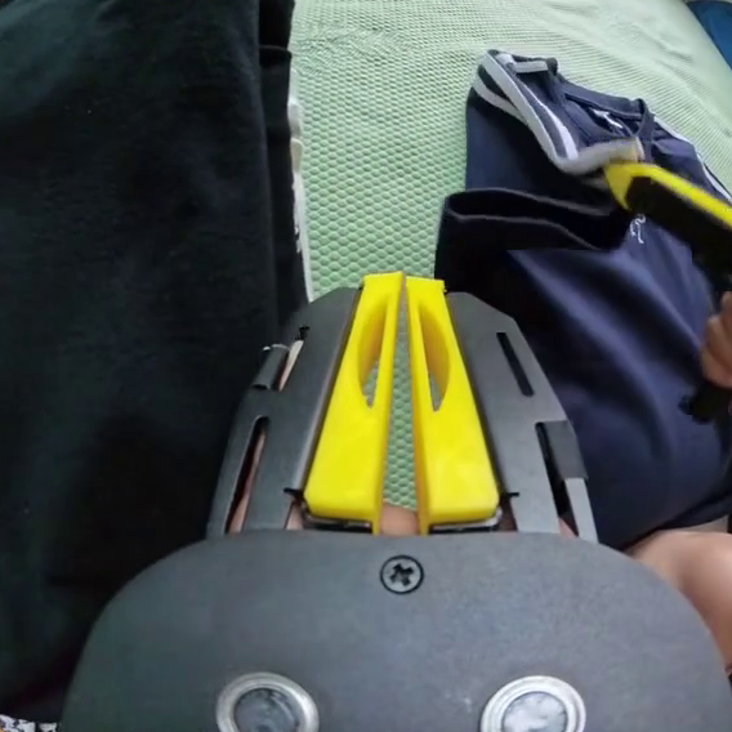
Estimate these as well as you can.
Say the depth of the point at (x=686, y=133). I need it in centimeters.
That's 40.7 cm.
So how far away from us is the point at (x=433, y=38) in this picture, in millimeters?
I'd estimate 323 mm.
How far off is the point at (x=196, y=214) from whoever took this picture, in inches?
It's 4.9 in away.
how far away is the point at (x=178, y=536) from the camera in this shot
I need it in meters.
The depth is 0.138 m.
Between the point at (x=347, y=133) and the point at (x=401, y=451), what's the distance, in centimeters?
About 29.2 cm apart.
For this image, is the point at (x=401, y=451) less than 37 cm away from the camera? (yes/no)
Yes
